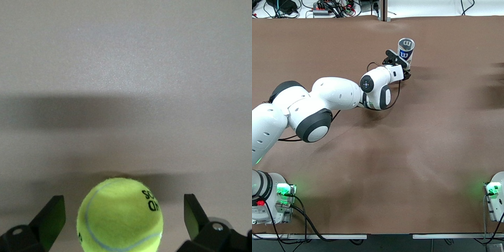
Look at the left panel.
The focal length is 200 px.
- I'd like the distance from the camera to the ball located at (120, 217).
a. 0.138 meters b. 0.298 meters c. 0.643 meters d. 0.064 meters
- a
